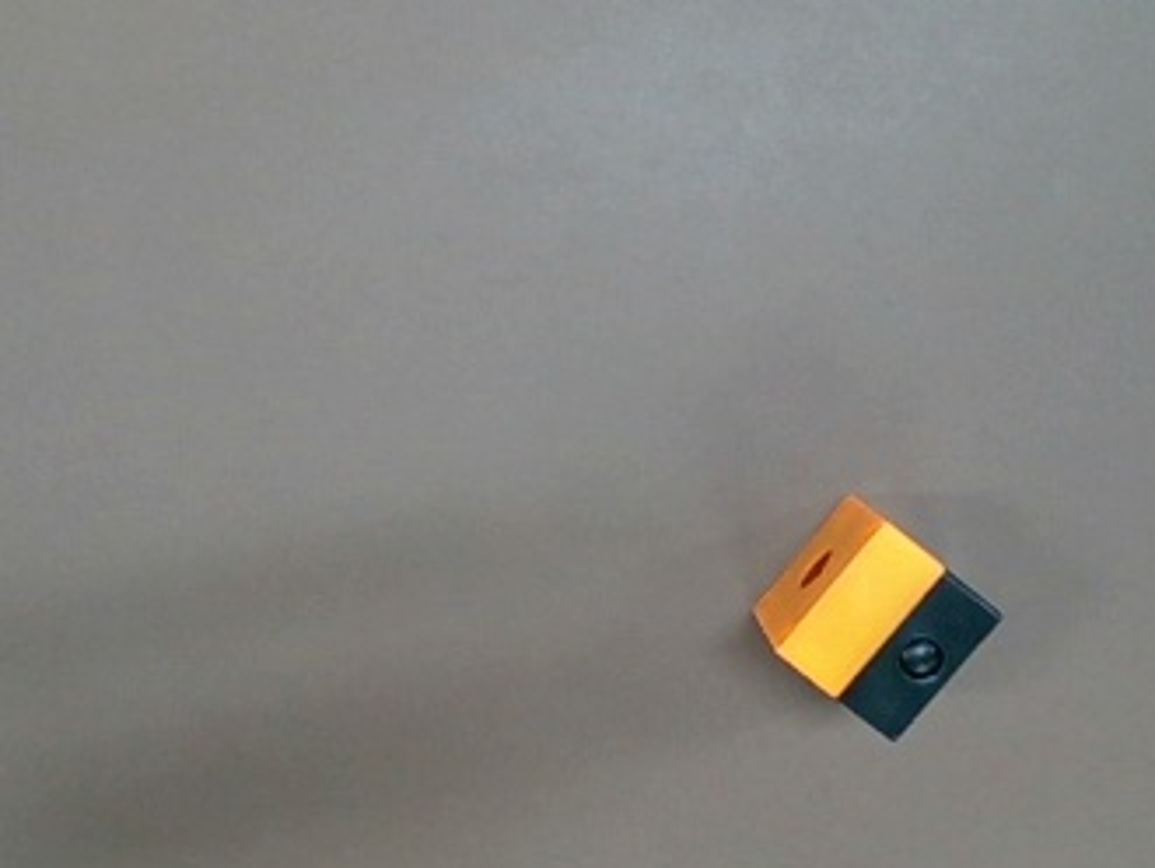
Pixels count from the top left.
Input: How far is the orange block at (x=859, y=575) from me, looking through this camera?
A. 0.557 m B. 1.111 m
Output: A
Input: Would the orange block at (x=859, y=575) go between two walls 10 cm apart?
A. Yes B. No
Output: A
